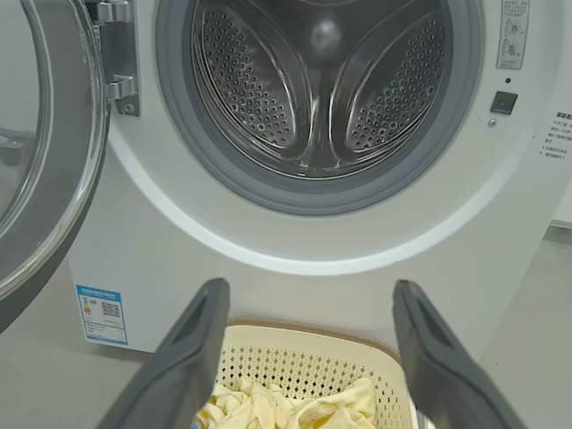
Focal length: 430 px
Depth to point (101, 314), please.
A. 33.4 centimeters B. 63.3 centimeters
B
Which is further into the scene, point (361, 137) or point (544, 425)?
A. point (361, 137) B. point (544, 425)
B
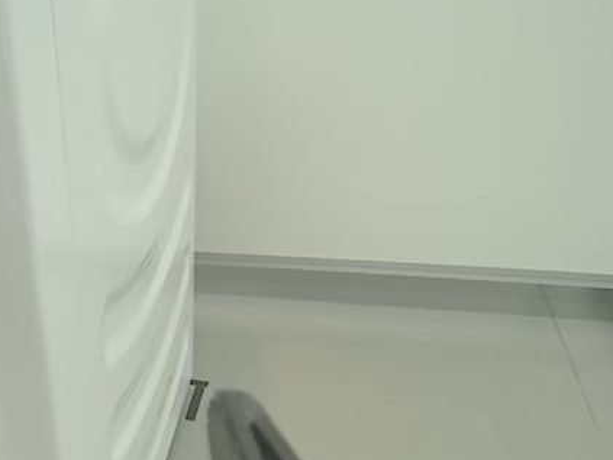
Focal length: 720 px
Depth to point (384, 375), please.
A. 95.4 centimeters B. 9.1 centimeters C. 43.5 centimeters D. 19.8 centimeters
A
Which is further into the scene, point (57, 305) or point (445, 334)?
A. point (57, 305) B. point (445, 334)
B
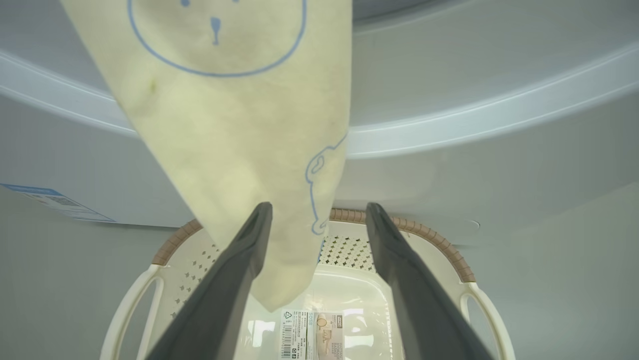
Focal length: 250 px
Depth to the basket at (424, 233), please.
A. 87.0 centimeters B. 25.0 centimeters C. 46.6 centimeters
B
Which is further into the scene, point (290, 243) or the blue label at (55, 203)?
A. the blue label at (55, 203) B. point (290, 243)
A
